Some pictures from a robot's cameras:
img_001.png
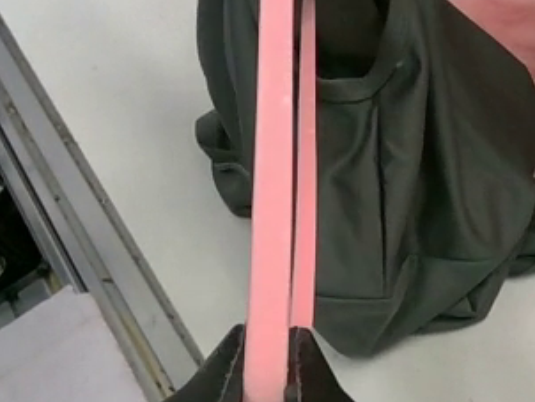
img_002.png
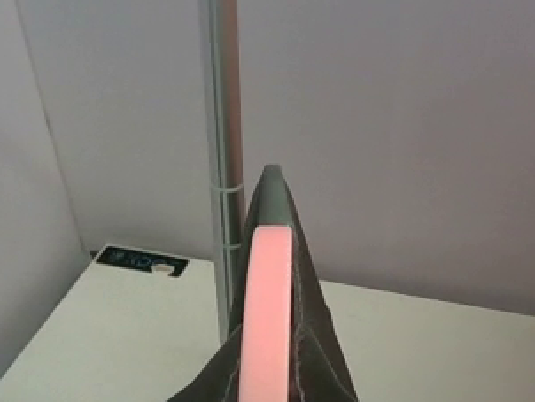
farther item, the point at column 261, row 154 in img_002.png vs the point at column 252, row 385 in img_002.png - the point at column 261, row 154 in img_002.png
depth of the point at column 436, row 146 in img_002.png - 673 millimetres
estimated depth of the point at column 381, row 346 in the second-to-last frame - 394 millimetres
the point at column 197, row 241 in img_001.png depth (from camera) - 493 millimetres
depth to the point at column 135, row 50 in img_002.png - 703 millimetres
